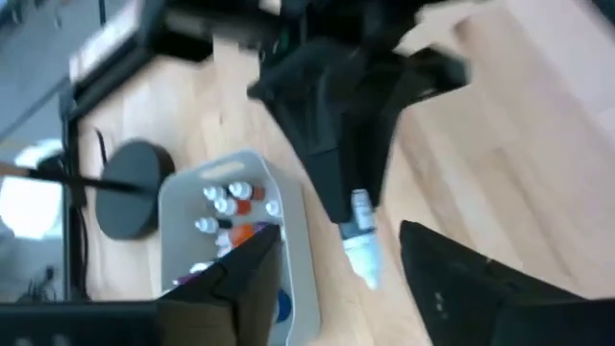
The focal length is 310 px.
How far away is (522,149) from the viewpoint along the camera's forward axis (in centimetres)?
25.9

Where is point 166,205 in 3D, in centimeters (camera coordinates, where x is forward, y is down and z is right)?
(33.9, 3.2, -15.6)

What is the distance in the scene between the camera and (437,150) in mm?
291

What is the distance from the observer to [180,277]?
323 millimetres

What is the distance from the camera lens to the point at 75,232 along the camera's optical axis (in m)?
0.52

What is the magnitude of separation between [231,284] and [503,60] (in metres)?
0.32

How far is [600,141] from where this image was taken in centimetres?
23.7

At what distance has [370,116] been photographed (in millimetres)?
159

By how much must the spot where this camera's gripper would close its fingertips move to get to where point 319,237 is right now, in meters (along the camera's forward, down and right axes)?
(0.219, 0.046, 0.000)

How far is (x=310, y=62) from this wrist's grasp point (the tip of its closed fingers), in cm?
6.6

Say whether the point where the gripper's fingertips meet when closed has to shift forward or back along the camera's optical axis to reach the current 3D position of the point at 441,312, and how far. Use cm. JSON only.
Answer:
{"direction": "back", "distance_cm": 3.0}

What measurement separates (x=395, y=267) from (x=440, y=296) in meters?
0.22

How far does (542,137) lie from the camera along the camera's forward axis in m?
0.25

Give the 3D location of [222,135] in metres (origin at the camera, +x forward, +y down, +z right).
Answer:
(0.426, -0.055, -0.120)

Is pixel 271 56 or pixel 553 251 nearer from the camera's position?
pixel 271 56

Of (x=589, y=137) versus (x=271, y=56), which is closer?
(x=271, y=56)

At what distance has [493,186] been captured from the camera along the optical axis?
0.26 meters

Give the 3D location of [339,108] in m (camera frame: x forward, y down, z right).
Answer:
(0.135, -0.030, 0.013)

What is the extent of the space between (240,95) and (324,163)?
1.036 ft

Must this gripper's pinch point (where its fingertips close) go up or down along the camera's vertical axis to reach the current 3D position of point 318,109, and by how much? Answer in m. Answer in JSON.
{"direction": "up", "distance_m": 0.049}

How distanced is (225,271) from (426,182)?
25.5cm

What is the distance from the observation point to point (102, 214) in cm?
47.1

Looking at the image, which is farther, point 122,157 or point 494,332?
point 122,157

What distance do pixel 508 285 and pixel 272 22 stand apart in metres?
0.12

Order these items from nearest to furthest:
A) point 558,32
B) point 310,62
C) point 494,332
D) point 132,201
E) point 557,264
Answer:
point 494,332 → point 310,62 → point 557,264 → point 558,32 → point 132,201

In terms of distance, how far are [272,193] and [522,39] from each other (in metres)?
0.29

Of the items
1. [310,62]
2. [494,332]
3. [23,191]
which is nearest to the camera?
[494,332]
